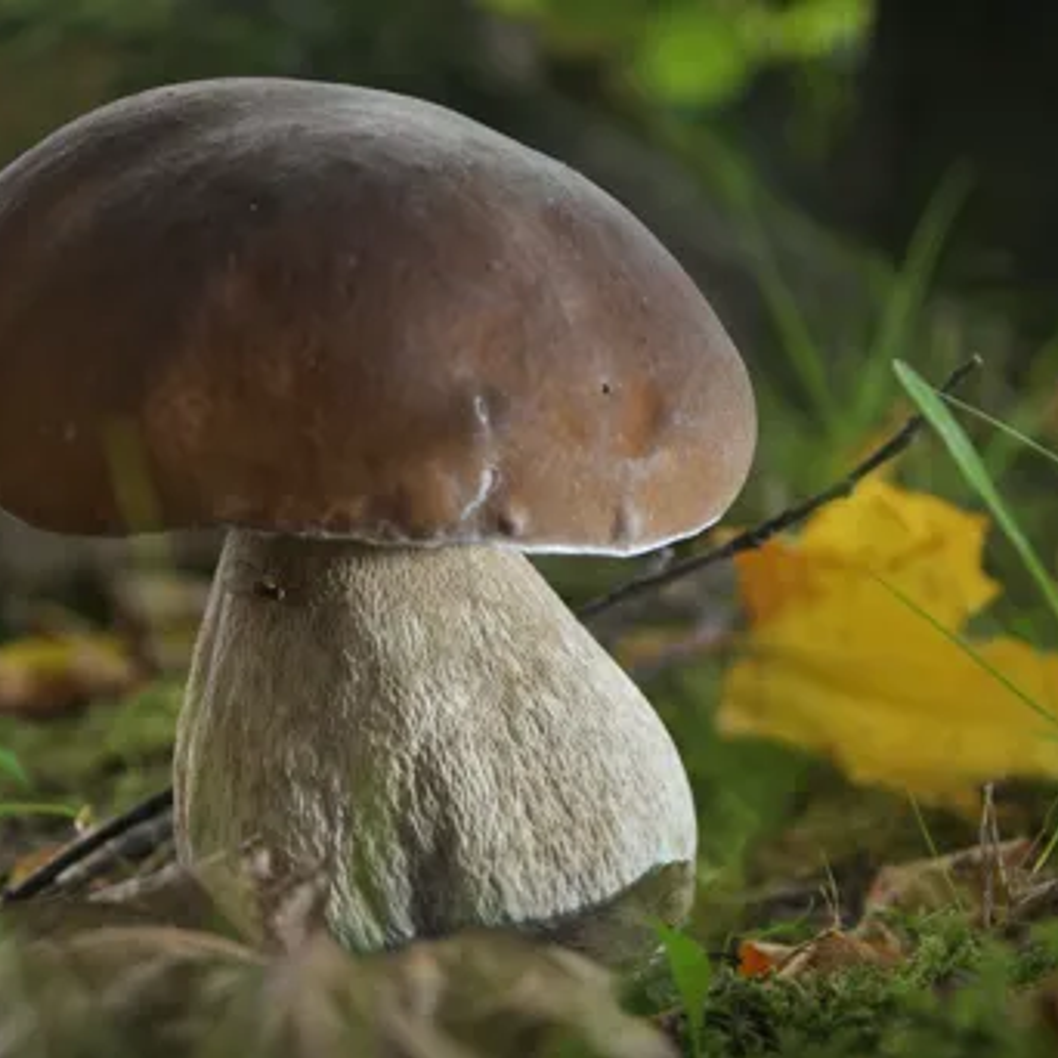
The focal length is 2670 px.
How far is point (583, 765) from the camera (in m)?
0.430
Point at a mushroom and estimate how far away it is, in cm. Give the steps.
Position in the image: (360, 474)
Endpoints: (112, 103), (651, 938)
Span in pixels = sqrt((651 - 112)**2 + (938 - 103)**2) = 994 px
Physical span ~ 14.6 cm
Distance = focal length * physical span / span in pixels = 2670 * 14.6 / 994 = 39.2 cm
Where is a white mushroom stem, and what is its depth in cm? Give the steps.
Position in the image: (425, 744)
Endpoints: (196, 651), (691, 849)
Span in pixels = sqrt((691 - 196)**2 + (849 - 651)**2) = 533 px
Physical span ~ 8.5 cm
Distance = focal length * physical span / span in pixels = 2670 * 8.5 / 533 = 42.6 cm
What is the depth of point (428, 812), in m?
0.419
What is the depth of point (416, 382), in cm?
37.5
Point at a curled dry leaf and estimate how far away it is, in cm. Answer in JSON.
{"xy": [907, 657], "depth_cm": 49.2}
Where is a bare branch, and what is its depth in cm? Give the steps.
Position in the image: (778, 518)
Endpoints: (583, 620), (982, 363)
Span in pixels = sqrt((982 - 583)**2 + (620 - 363)**2) = 475 px
Physical span ~ 8.3 cm
Distance = focal length * physical span / span in pixels = 2670 * 8.3 / 475 = 46.7 cm
